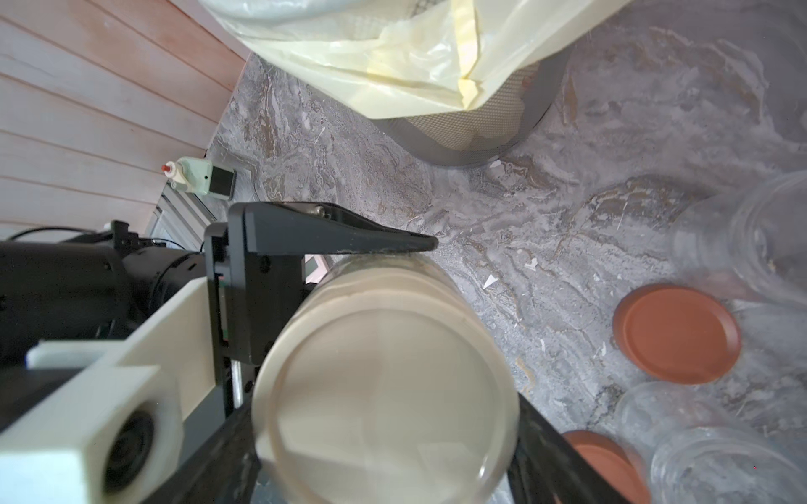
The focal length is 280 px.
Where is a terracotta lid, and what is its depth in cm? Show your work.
Position in the image: (676, 331)
Opposite edges: (667, 380), (686, 288)
Size in the image = √((686 − 667)² + (380 − 288)²) = 94 px
Actual size ≈ 8.1 cm
Depth = focal length × actual size / size in the image = 280 × 8.1 / 94 = 24.1 cm
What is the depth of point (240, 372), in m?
0.135
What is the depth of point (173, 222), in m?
0.597
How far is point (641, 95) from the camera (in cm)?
28.5
